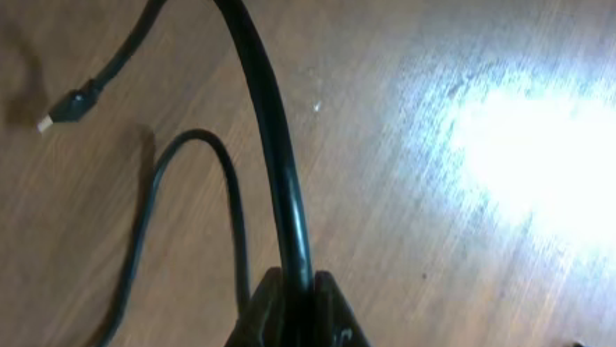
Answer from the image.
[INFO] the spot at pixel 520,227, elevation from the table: 0.0cm
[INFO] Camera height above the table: 27.5cm
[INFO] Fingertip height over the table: 18.3cm
